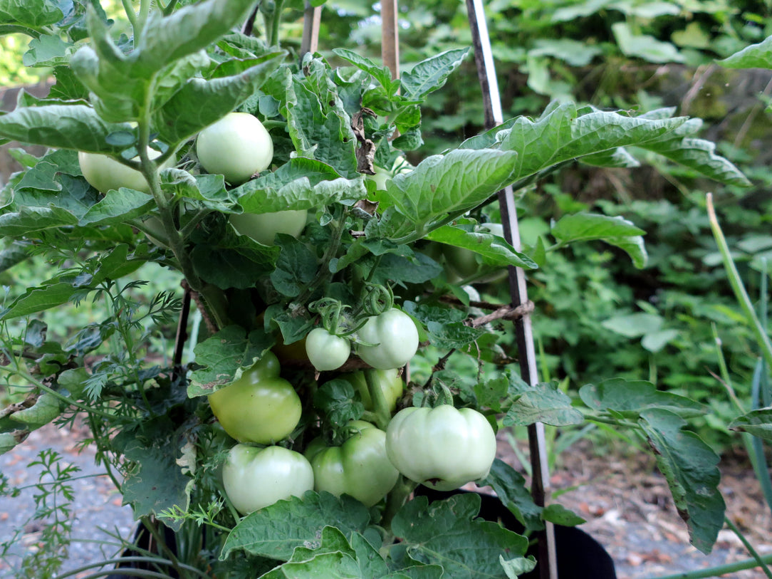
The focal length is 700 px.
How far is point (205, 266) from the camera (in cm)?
50.0
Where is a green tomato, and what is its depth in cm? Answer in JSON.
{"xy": [441, 445], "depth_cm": 46.4}
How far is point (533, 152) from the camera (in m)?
0.435
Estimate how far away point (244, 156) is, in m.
0.445
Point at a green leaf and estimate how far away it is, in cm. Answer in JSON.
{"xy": [575, 134], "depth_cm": 42.1}
